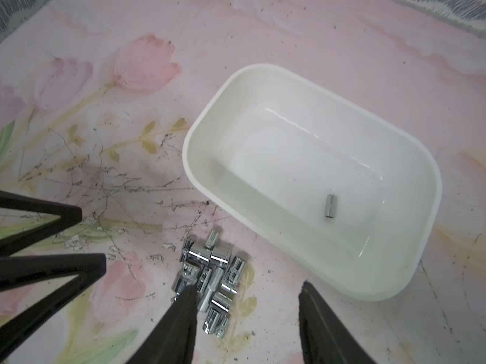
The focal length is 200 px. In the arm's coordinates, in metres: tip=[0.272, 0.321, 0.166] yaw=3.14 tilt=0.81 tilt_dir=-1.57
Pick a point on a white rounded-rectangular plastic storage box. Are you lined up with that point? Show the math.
White rounded-rectangular plastic storage box: pixel (282, 144)
Going straight down, the gripper lands at: (246, 272)
Error right in the image ≈ 0.047 m
Error up in the image ≈ 0.151 m
Image right, in the arm's axes = (cos(yaw), sin(yaw)) = (cos(3.14), sin(3.14)) = (-1.000, 0.002)
Image up, in the arm's axes = (-sin(yaw), cos(yaw)) = (-0.002, -1.000)
Move = error right · image right + error up · image up = 0.047 · (-1.000, 0.002) + 0.151 · (-0.002, -1.000) = (-0.047, -0.151) m
New position = tip + move = (0.272, 0.321) + (-0.047, -0.151) = (0.225, 0.170) m
Length of the move = √((-0.047)² + (-0.151)²) = 0.158 m
Lined up (within 0.02 m)? 0.158 ≥ 0.02, so no
